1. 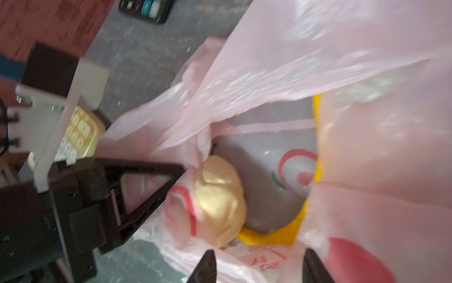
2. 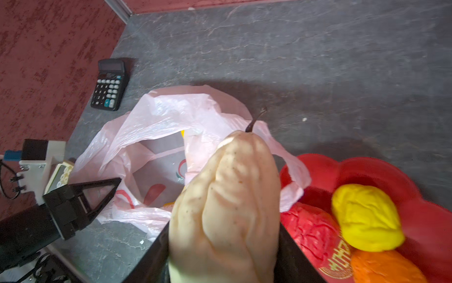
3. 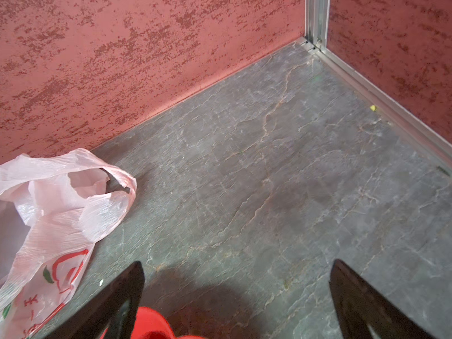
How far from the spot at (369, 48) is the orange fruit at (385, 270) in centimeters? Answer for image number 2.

32.8 cm

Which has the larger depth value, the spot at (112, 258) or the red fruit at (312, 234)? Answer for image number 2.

the spot at (112, 258)

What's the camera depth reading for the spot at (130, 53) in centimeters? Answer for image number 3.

34.9 cm

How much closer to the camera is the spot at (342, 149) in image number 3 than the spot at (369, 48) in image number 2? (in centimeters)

6.2 cm

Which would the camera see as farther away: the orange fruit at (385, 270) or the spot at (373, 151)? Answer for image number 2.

the spot at (373, 151)

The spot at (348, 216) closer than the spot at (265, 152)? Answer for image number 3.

yep

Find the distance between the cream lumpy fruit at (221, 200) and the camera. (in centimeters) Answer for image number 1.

20.9 cm

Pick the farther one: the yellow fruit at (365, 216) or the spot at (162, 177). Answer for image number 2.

the spot at (162, 177)

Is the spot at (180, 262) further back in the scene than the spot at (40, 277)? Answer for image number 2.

nope

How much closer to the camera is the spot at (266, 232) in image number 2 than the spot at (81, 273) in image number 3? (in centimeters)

22.4 cm

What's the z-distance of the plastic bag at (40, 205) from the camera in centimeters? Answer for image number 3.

27.6 cm

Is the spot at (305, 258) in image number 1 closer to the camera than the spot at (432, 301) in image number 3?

yep

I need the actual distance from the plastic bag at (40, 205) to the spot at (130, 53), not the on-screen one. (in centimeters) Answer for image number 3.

27.0 cm

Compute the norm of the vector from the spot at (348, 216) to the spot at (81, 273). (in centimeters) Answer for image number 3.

37.8 cm

